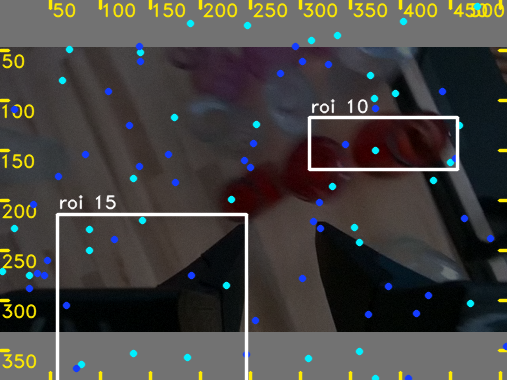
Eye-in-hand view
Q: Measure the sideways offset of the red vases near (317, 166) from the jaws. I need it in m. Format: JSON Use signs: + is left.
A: {"left_m": -0.032}
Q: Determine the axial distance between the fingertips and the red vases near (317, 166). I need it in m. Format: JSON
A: {"answer_m": 0.080}
